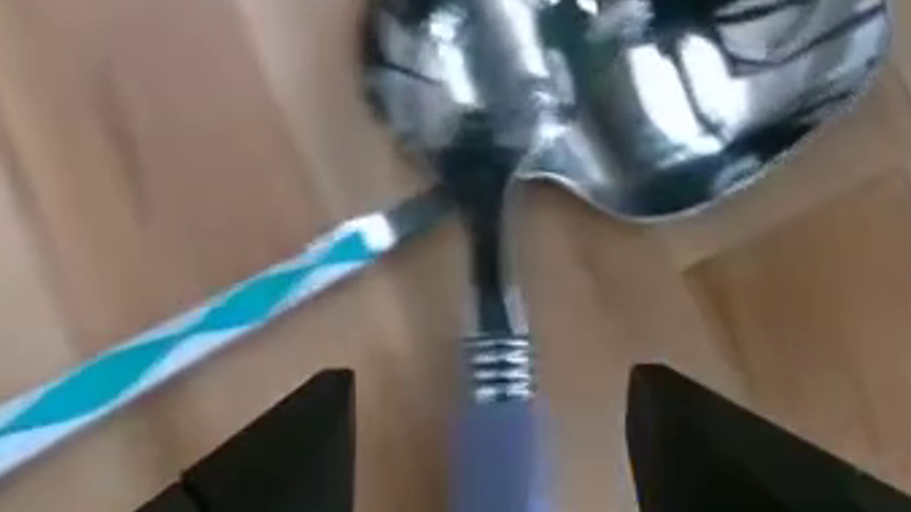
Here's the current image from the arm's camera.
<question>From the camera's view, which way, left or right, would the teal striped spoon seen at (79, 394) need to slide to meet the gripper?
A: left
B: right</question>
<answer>B</answer>
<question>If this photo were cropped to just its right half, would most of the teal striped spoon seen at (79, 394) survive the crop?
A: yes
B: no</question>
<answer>B</answer>
